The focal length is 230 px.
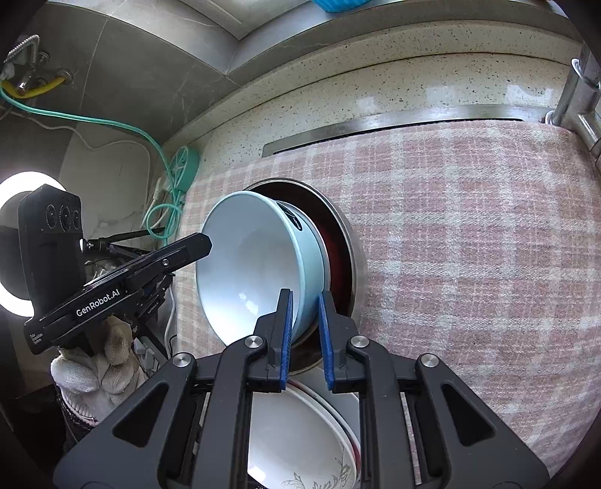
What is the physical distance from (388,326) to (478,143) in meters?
0.17

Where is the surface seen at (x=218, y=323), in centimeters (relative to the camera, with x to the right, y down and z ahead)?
(-6.3, 6.1, 16.2)

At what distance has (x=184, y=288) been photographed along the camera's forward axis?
13.57 inches

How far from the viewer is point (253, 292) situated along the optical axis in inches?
6.67

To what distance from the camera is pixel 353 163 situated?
20.4cm

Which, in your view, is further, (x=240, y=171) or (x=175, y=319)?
(x=175, y=319)

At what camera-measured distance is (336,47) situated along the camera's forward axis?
0.703 ft

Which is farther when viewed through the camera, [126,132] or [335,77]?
[126,132]

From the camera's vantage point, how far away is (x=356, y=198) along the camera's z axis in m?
0.20

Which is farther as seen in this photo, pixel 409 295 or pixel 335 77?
pixel 335 77

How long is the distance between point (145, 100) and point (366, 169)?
0.44 m

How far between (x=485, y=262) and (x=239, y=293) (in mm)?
187

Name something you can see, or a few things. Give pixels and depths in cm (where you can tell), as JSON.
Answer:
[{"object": "pale blue bowl", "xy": [248, 256], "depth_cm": 16.8}, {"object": "steel bowl", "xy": [353, 241]}, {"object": "pink checked cloth", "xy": [470, 245], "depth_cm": 13.7}]

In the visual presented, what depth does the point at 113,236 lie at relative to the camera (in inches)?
14.69

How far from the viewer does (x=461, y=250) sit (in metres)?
0.14

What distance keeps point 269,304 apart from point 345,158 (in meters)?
0.15

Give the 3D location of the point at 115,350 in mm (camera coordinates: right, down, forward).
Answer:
(-140, 81, 120)

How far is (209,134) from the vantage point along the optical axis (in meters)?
0.44
